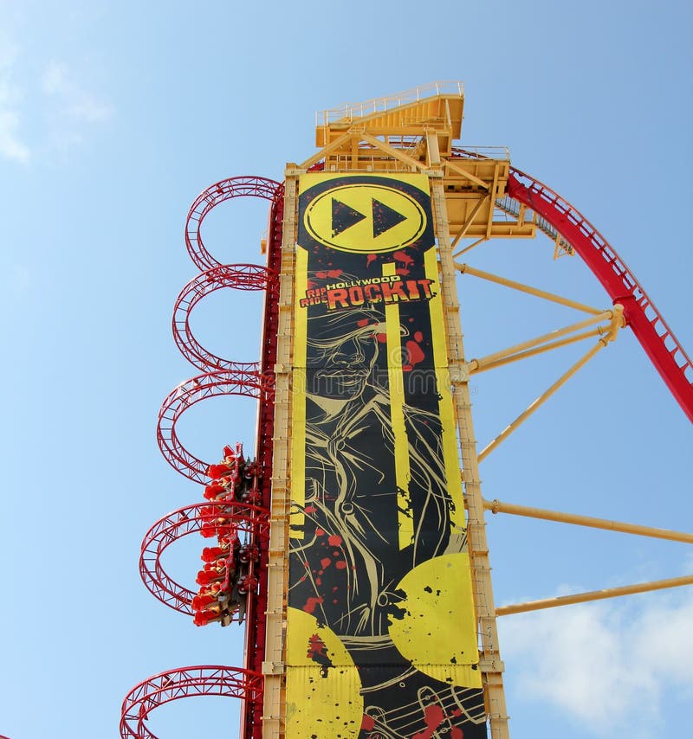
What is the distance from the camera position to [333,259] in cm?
3036

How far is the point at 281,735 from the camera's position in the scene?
21.0 m

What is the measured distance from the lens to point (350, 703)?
21.2 m

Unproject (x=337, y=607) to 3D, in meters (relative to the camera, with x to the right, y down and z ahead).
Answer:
(-0.23, 6.07, 22.73)

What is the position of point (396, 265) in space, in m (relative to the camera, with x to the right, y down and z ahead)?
(1.67, -3.50, 29.98)

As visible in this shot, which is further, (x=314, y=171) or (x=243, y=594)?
(x=314, y=171)

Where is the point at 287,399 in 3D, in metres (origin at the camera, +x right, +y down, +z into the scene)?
(-1.78, 0.90, 26.80)

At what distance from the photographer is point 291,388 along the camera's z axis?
27.0 m

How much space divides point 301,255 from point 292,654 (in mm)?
13870

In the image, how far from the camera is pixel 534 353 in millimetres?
31172

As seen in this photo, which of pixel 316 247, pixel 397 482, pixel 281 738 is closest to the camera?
pixel 281 738

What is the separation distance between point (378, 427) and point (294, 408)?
2.55 metres

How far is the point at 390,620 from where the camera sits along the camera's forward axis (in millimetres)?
22484

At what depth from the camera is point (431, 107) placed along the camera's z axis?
1469 inches

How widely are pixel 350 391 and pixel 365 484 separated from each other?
10.5 feet

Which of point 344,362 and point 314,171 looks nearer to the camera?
point 344,362

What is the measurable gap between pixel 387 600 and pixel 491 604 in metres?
2.69

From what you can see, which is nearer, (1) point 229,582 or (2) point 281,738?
(2) point 281,738

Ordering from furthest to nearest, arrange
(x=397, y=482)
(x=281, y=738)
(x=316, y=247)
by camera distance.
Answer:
1. (x=316, y=247)
2. (x=397, y=482)
3. (x=281, y=738)

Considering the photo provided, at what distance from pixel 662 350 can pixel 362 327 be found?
11026 millimetres

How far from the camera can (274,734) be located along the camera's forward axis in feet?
68.5

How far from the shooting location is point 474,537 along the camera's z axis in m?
24.2

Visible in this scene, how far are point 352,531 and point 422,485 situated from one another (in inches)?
93.8
